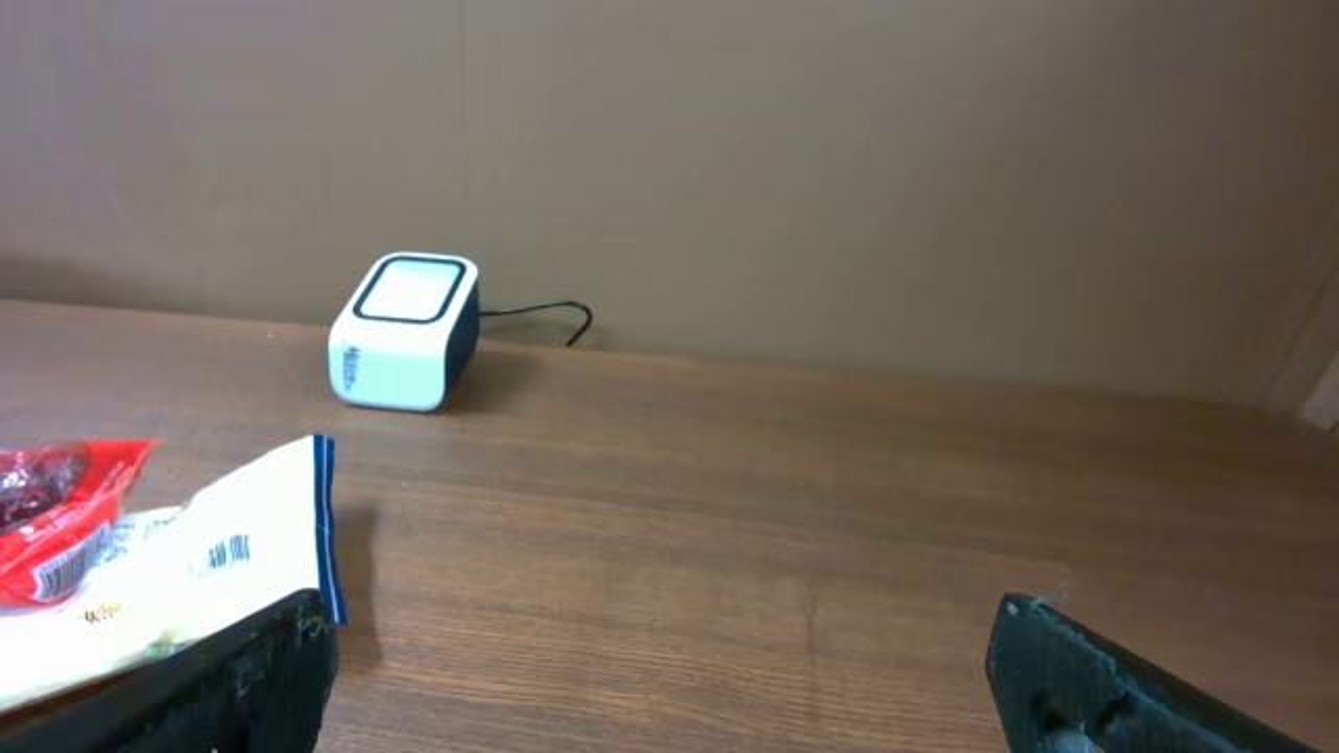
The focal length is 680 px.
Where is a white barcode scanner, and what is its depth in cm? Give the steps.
Pixel: (406, 325)
Edges: (335, 322), (478, 338)
Apparent size = √((478 - 335)² + (338 - 322)²) = 144 px
Physical size ≈ 10.6 cm
Depth = focal length × physical size / apparent size = 680 × 10.6 / 144 = 50.1 cm
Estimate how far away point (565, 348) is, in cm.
62.9
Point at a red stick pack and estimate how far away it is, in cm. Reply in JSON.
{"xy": [67, 482], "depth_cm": 31.4}
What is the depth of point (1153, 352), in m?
0.60
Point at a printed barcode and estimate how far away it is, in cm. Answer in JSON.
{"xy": [57, 576], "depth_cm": 27.7}
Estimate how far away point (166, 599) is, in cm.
28.5
